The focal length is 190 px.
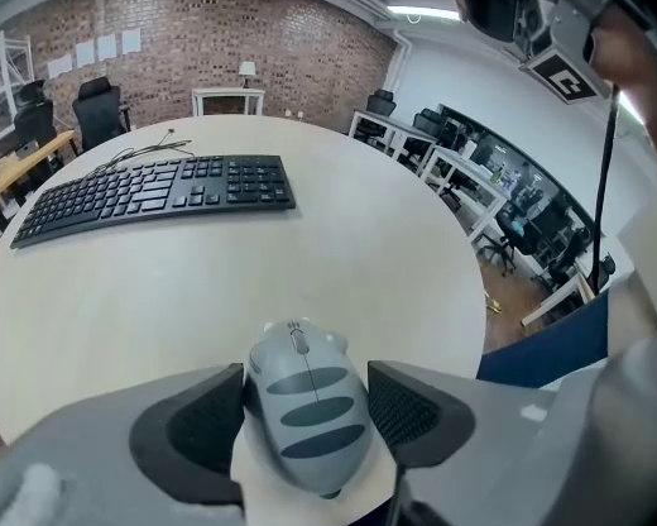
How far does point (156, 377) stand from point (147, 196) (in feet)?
0.644

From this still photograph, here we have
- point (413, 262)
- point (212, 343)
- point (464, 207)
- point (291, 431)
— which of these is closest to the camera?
point (291, 431)

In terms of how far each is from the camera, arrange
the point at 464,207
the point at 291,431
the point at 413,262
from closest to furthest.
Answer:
the point at 291,431
the point at 413,262
the point at 464,207

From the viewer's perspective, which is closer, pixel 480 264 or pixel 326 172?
pixel 326 172

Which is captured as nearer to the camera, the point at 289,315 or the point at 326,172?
the point at 289,315

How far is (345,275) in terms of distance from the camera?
0.191 m

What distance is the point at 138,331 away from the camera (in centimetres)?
9.6

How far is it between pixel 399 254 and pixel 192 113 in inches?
123.40

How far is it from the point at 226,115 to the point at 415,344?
0.882m

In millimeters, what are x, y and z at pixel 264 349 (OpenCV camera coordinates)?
(-29, 41, 80)

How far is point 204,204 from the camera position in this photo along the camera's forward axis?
17.8 centimetres

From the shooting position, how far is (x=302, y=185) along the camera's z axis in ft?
0.934

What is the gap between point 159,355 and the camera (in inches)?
3.70

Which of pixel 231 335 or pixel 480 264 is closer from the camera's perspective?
pixel 231 335

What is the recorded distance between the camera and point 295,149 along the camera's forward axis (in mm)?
395

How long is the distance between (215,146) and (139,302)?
370mm

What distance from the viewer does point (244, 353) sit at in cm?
11.8

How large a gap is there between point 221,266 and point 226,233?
0.044 metres

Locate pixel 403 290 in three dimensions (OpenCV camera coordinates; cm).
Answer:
(8.2, 2.9, 20.2)

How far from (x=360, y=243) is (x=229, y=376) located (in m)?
0.194

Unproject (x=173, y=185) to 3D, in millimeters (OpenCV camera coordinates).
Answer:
(-187, -99, 180)

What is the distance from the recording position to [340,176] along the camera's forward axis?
348 mm

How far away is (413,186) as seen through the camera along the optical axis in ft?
1.433
